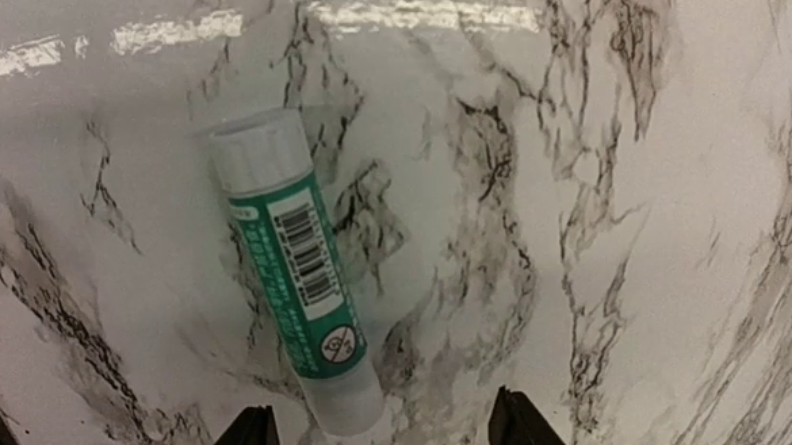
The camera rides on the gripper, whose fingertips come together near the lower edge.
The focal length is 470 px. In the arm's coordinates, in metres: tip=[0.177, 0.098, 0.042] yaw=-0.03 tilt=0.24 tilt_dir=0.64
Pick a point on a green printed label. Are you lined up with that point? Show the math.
Green printed label: at (284, 223)
Spot straight below the gripper: (360, 386)
Error right in the image ≈ -0.014 m
Error up in the image ≈ 0.045 m
Image right, in the arm's axes = (cos(yaw), sin(yaw)) = (cos(-0.03), sin(-0.03)) = (1.000, -0.030)
Image up, in the arm's axes = (-sin(yaw), cos(yaw)) = (0.030, 1.000)
Move = error right × image right + error up × image up = -0.014 × (1.000, -0.030) + 0.045 × (0.030, 1.000) = (-0.013, 0.045) m
Goal = tip + move = (0.177, 0.098) + (-0.013, 0.045) = (0.164, 0.143) m
Distance to move = √((-0.013)² + 0.045²) = 0.047 m
Lined up (within 0.02 m)? 0.047 ≥ 0.02, so no
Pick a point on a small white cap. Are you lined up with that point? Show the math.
Small white cap: at (260, 152)
Spot straight below the gripper: (360, 386)
Error right in the image ≈ -0.018 m
Error up in the image ≈ 0.059 m
Image right, in the arm's axes = (cos(yaw), sin(yaw)) = (cos(-0.03), sin(-0.03)) = (1.000, -0.030)
Image up, in the arm's axes = (-sin(yaw), cos(yaw)) = (0.030, 1.000)
Move = error right × image right + error up × image up = -0.018 × (1.000, -0.030) + 0.059 × (0.030, 1.000) = (-0.016, 0.060) m
Goal = tip + move = (0.177, 0.098) + (-0.016, 0.060) = (0.161, 0.158) m
Distance to move = √((-0.016)² + 0.060²) = 0.062 m
Lined up (within 0.02 m)? 0.062 ≥ 0.02, so no
